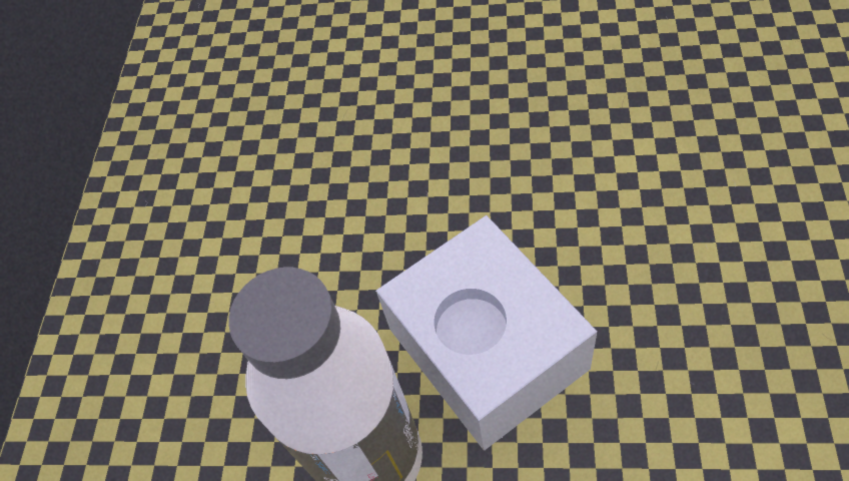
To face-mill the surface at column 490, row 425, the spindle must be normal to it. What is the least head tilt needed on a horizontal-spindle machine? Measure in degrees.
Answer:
0
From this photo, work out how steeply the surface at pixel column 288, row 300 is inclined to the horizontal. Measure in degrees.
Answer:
0
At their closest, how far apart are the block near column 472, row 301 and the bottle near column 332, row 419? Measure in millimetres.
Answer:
18
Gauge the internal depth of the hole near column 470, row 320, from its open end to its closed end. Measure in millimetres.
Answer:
10
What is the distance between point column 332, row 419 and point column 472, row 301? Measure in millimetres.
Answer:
115
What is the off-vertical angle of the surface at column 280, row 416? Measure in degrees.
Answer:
21
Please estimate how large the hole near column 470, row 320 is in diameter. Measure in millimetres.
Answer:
31
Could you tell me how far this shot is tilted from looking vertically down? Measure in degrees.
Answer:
32
